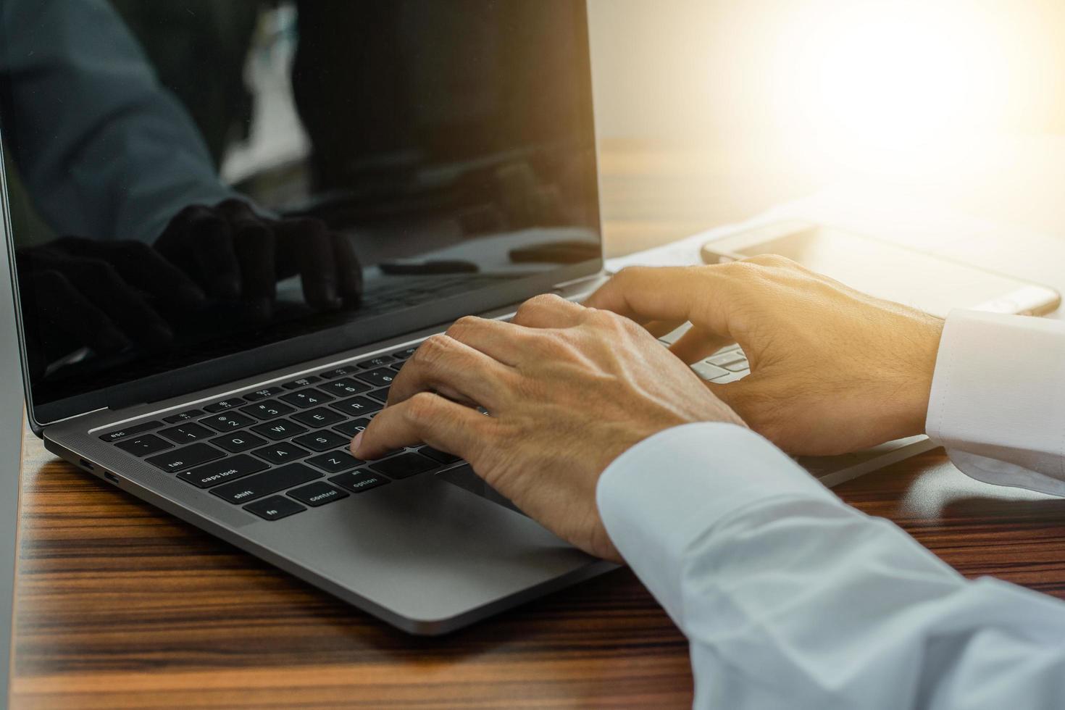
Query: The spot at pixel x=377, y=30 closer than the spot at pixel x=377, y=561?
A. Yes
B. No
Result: B
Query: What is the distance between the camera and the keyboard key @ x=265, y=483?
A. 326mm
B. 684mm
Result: B
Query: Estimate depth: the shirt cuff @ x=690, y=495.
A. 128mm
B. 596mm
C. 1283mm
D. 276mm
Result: B
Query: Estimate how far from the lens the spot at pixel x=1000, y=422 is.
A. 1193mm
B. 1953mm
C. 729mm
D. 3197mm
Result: C
